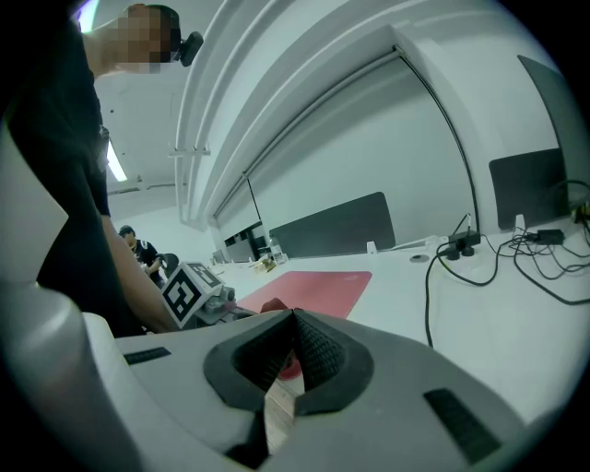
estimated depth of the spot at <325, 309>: 33.1 centimetres
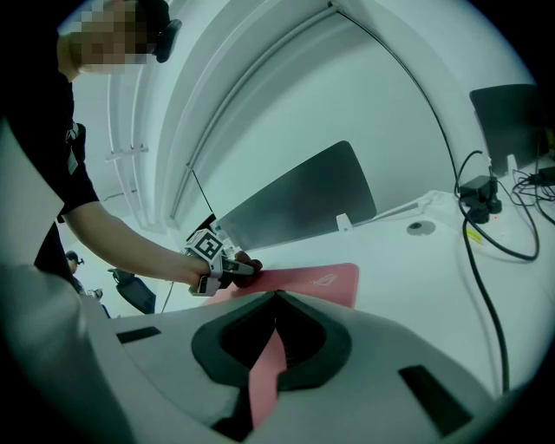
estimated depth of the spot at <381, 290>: 15.4 centimetres
